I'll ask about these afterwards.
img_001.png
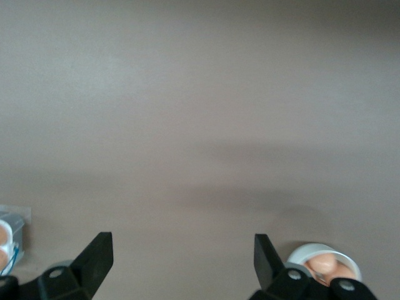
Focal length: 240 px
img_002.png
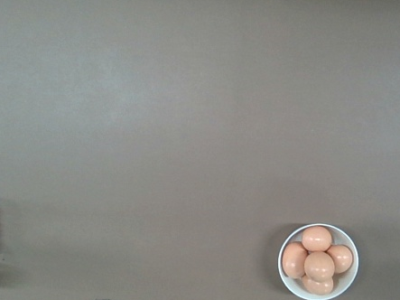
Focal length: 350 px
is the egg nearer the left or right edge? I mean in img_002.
Right
